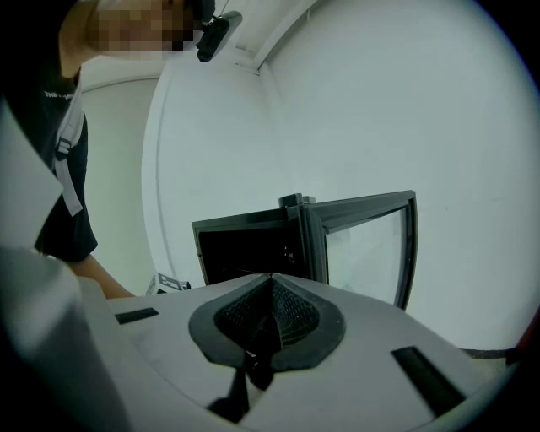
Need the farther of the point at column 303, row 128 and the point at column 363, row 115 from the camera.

The point at column 303, row 128

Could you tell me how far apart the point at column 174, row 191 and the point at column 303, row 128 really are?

~101.0cm

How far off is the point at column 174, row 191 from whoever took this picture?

~65.7cm

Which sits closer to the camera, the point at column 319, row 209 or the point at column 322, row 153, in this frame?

The point at column 319, row 209

